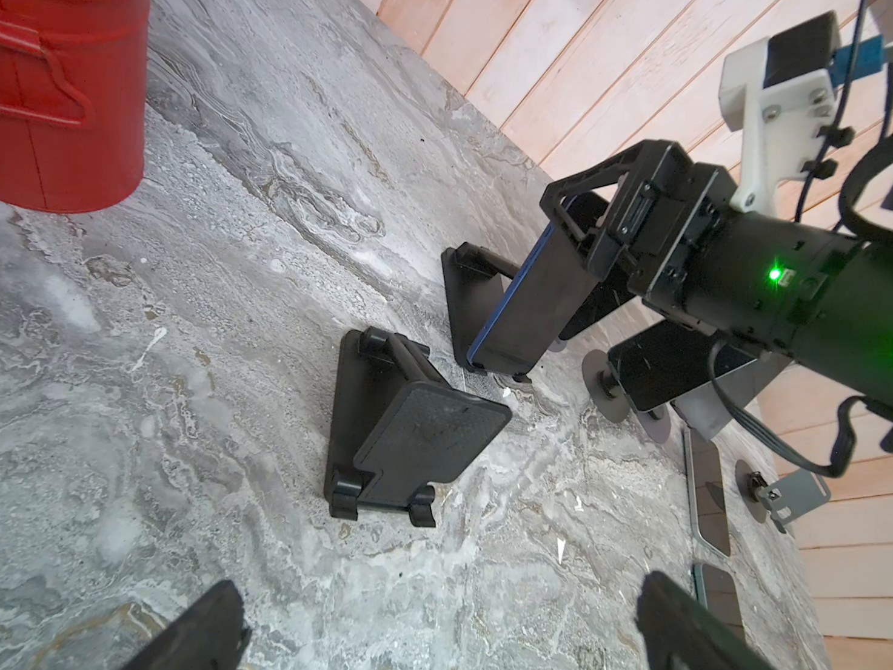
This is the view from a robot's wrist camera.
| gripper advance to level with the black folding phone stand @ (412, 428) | 11.5cm |
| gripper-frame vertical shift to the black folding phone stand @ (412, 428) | Down 3.5cm |
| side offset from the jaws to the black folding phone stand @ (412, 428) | Left 1.2cm |
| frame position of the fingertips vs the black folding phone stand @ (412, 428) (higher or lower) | Lower |
